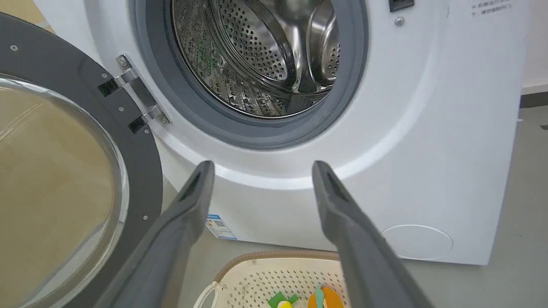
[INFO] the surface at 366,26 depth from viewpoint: 27 centimetres.
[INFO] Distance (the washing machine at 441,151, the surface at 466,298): 30 centimetres.
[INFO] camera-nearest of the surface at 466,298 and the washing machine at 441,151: The washing machine at 441,151.
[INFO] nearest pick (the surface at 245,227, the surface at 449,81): The surface at 449,81.
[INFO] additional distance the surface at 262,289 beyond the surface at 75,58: 16 centimetres.
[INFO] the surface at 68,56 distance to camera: 33 centimetres.
